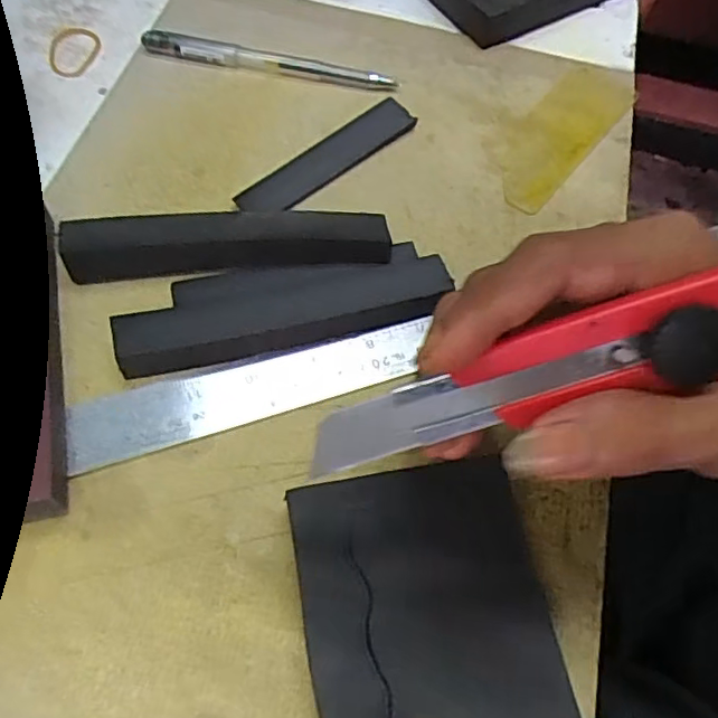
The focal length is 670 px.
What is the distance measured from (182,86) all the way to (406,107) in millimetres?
127

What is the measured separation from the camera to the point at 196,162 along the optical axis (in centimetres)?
34.5

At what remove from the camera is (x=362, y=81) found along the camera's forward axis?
380mm

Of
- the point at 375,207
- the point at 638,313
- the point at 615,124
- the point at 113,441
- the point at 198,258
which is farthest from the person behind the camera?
the point at 615,124

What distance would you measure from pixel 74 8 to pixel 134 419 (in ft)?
0.955

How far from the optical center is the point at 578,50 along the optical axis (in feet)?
1.361

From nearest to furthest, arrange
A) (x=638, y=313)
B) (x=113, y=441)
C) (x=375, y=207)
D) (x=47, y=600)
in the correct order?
(x=638, y=313), (x=47, y=600), (x=113, y=441), (x=375, y=207)

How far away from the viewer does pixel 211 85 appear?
378 mm

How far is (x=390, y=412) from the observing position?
0.185 meters

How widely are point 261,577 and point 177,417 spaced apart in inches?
2.86

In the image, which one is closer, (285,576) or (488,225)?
(285,576)

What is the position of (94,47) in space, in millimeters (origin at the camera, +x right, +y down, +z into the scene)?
(-155, -183, 391)

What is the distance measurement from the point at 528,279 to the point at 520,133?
22.9 cm

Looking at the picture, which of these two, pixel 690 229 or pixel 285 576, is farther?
pixel 285 576

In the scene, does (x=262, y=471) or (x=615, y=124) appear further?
(x=615, y=124)

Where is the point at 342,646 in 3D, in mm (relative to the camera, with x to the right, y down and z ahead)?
(-5, 92, 214)

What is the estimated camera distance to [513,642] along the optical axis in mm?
216

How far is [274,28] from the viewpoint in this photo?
41.0cm

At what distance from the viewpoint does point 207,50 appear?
382 millimetres

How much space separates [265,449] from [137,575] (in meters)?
0.066

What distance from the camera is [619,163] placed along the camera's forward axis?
361 millimetres

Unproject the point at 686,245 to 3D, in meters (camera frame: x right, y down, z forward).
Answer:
(0.089, -0.031, 0.182)

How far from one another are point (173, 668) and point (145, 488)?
0.066 meters
